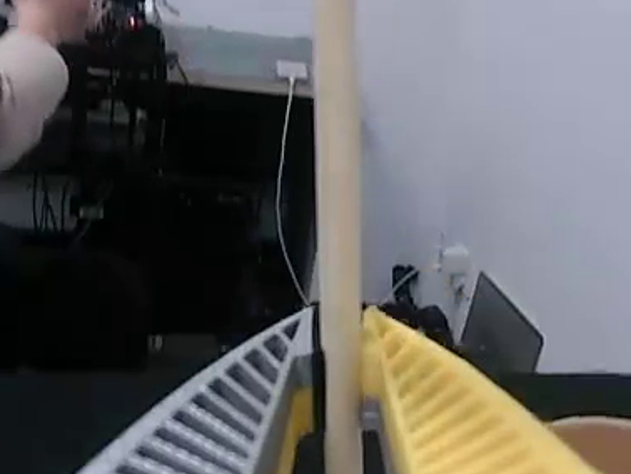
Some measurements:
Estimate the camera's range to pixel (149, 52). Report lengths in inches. Maybe 37 in.
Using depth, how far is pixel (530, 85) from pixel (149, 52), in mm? 624 mm
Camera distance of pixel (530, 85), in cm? That's 122 cm.
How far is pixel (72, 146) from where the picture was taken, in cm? Around 104 cm.
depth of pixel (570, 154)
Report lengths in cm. Maybe 114 cm.
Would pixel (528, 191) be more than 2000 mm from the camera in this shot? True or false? false
